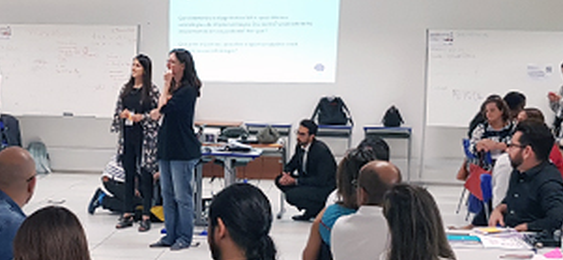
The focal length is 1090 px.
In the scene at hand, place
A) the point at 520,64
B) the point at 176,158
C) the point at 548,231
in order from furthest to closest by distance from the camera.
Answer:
1. the point at 520,64
2. the point at 176,158
3. the point at 548,231

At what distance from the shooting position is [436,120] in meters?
13.9

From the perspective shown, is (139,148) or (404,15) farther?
(404,15)

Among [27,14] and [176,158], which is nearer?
[176,158]

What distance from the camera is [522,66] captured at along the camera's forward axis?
13.8 metres

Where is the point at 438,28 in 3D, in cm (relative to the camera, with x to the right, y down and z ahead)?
(194, -125, 1397)

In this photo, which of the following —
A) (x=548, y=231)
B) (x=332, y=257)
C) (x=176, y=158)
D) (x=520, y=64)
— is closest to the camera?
(x=332, y=257)

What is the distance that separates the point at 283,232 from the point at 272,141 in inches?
104

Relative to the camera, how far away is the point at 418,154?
1416cm

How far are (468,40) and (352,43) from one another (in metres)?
1.41

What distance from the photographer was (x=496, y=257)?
508 centimetres

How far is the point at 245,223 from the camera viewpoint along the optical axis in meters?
2.97

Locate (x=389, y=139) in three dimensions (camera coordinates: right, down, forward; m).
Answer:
(1.36, 0.12, 14.07)

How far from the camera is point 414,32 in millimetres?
14040

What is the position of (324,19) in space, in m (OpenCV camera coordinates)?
(0.53, -1.39, 14.01)

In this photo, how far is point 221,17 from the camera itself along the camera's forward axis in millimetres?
14027

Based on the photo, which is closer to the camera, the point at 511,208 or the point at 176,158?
the point at 511,208

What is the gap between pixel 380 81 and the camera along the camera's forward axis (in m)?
14.1

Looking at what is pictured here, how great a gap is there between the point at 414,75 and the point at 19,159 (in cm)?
1038

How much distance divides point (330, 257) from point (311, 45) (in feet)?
31.5

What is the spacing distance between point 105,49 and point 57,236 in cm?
1141

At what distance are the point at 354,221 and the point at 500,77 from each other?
9.82m

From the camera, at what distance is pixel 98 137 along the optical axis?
14.2m
